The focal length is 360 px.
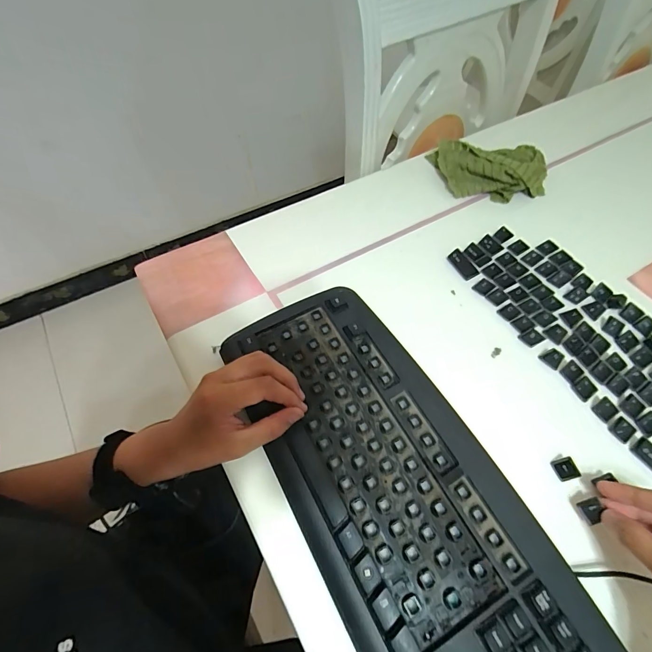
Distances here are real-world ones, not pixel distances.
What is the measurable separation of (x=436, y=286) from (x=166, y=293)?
1.011 ft

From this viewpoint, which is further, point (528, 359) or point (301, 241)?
point (301, 241)

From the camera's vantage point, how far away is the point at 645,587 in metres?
0.28

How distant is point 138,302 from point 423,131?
1008mm

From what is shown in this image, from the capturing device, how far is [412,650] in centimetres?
24.4

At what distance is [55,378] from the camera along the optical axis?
1.09 metres

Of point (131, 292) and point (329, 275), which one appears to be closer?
point (329, 275)

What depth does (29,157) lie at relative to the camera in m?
0.82

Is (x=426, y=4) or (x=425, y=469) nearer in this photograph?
(x=425, y=469)

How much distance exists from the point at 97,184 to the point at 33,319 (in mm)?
567

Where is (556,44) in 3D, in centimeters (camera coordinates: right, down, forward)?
(67.5, -82.6, 107.3)

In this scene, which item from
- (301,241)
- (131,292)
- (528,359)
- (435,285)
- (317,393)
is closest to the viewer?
(317,393)

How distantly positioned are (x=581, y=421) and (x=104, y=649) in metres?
0.41

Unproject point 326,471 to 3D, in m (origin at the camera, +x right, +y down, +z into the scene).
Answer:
(0.000, 0.123, 0.307)

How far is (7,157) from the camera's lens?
810mm

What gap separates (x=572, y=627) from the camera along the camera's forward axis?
0.820 feet

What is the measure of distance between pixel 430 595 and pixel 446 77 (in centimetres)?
63.1

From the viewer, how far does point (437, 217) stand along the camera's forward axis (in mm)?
485

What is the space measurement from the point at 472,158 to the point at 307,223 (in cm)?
24.0

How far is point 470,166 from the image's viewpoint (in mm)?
494

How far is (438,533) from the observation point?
286 millimetres

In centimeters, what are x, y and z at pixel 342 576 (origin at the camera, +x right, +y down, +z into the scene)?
(1.2, 18.4, 26.7)

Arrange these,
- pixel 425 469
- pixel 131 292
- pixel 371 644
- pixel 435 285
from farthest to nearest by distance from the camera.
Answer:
pixel 131 292, pixel 435 285, pixel 425 469, pixel 371 644
